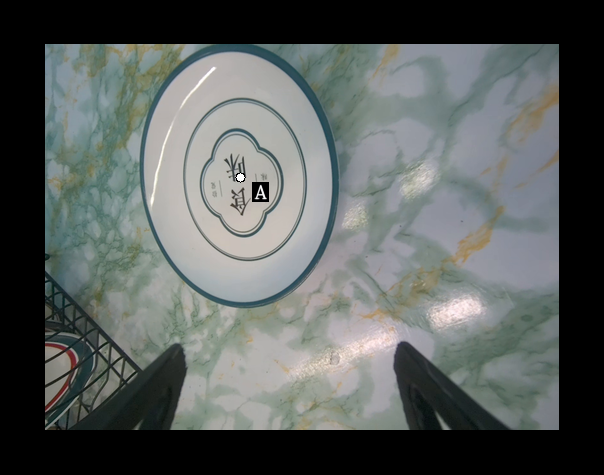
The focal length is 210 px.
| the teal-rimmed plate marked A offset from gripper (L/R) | 4 cm to the left |
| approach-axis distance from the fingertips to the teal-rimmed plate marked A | 11 cm |
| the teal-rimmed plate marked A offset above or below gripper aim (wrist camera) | 5 cm up |
